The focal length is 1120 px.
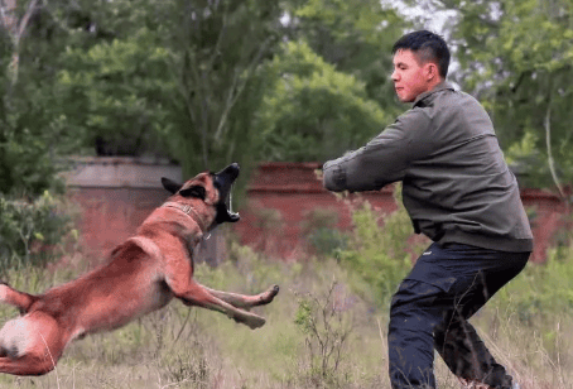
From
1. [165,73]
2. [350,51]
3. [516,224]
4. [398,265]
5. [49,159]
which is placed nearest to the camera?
[516,224]

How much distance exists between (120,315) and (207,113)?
13115 millimetres

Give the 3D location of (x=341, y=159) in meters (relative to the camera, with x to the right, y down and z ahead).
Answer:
(0.26, -0.16, 5.23)

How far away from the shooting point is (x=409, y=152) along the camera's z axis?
511cm

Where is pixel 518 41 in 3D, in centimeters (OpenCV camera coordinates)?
(391, -259, 1892)

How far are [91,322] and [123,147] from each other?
23.8m

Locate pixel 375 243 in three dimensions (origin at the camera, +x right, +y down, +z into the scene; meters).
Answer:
(0.90, 0.49, 11.34)

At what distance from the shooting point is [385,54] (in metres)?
35.1

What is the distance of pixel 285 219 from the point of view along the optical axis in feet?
75.2

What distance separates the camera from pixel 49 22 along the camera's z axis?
80.5 ft

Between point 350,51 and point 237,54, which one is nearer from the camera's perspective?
point 237,54

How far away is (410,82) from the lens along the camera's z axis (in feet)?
17.4

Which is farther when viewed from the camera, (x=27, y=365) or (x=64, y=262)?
(x=64, y=262)

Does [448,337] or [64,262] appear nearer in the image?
[448,337]

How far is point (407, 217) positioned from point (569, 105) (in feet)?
31.4

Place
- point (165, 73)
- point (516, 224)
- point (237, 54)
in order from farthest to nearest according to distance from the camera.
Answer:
point (165, 73) > point (237, 54) > point (516, 224)

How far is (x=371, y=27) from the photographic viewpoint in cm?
2242

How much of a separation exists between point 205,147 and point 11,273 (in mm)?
9097

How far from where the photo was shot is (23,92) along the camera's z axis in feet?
48.4

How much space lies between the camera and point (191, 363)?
6.70m

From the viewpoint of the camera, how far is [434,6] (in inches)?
831

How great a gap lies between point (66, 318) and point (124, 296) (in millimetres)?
357

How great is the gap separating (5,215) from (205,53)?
740 centimetres
